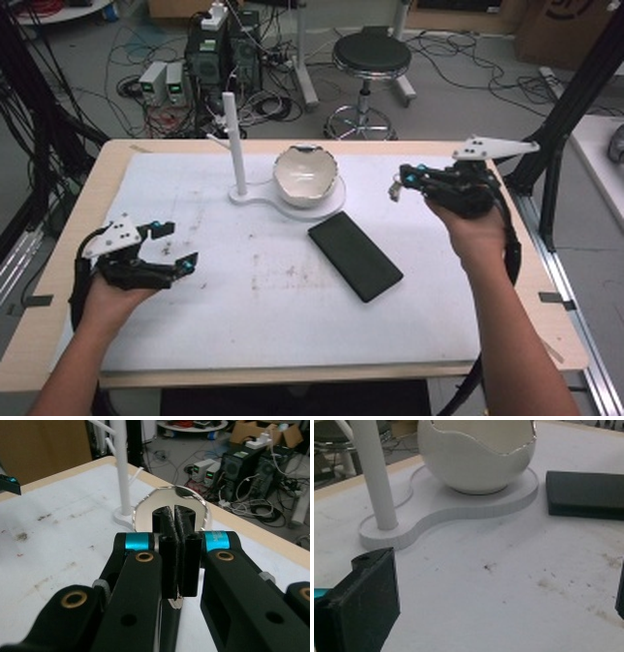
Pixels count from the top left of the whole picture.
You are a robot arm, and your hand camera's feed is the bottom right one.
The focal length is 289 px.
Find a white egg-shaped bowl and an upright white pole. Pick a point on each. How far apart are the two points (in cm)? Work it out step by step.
White egg-shaped bowl: at (476, 456), depth ≈ 28.6 cm
Upright white pole: at (368, 469), depth ≈ 24.9 cm
Difference in the image plane ≈ 9.6 cm
Depth difference = 28.6 - 24.9 = 3.7 cm
Straight-line distance = √(difference in the image plane² + depth difference²) = √(9.6² + 3.7²) = 10.3 cm
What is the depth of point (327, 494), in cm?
37.6
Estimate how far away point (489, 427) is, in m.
0.371
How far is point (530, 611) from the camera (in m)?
0.220
